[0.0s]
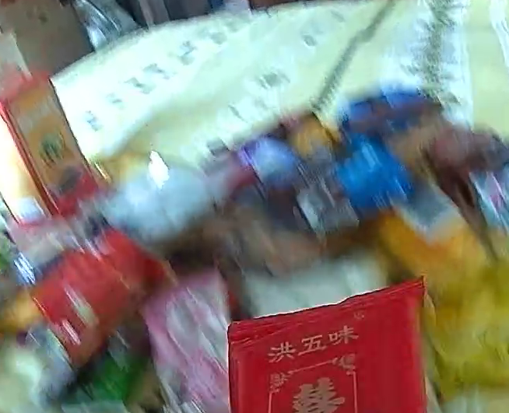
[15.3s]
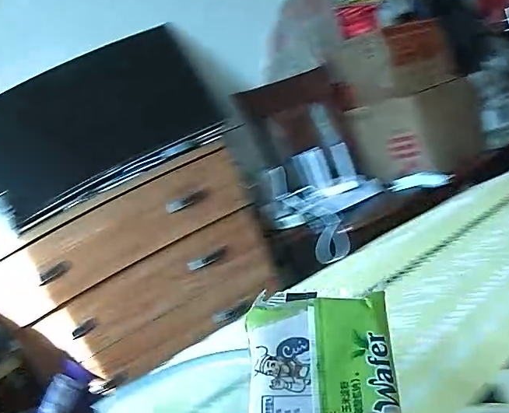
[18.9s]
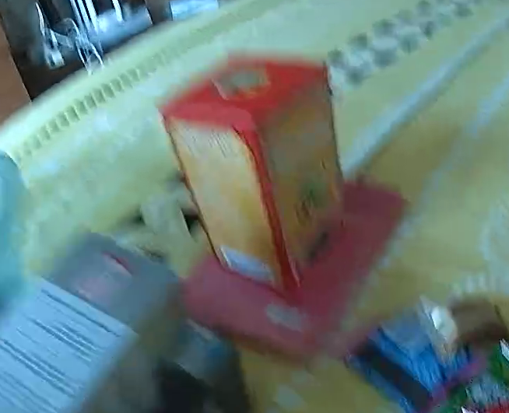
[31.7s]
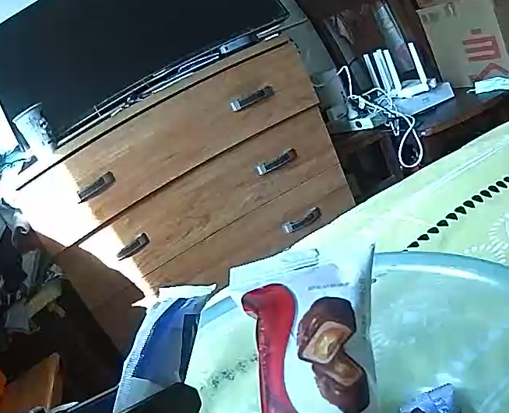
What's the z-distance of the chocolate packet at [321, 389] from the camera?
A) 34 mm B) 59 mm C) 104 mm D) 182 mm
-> C
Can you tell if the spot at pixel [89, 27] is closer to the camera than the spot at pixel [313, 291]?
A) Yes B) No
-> B
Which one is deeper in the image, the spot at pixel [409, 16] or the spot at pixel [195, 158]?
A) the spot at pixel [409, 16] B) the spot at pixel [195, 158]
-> A
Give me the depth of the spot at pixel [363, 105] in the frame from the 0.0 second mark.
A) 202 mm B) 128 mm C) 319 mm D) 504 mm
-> C
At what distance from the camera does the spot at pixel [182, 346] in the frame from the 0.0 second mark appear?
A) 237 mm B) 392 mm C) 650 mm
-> A
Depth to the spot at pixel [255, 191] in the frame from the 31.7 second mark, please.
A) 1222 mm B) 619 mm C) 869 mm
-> A
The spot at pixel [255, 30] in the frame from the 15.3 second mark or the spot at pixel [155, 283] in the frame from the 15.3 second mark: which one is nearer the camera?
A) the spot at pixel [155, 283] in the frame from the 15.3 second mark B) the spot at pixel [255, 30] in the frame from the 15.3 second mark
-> A
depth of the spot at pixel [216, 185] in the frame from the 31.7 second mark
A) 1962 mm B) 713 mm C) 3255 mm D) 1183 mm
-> D
